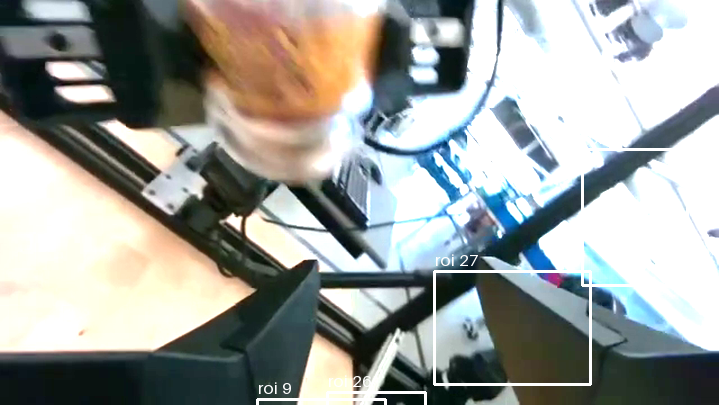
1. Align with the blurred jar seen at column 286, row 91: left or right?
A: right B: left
B
